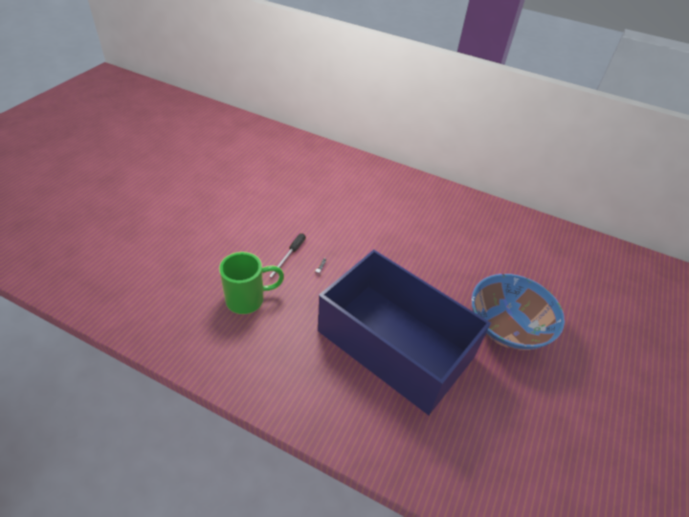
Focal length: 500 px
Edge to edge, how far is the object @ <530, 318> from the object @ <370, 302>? 1.4 centimetres
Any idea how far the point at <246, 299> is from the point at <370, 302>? 22.5 centimetres
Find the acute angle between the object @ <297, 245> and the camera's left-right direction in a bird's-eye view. 65°
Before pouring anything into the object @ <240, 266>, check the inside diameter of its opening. 6.1 centimetres
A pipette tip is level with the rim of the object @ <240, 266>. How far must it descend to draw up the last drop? 8.2 centimetres
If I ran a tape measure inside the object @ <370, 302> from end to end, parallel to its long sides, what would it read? 22.4 centimetres
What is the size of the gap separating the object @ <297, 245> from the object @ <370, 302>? 14.0 centimetres
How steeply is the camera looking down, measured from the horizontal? 46°
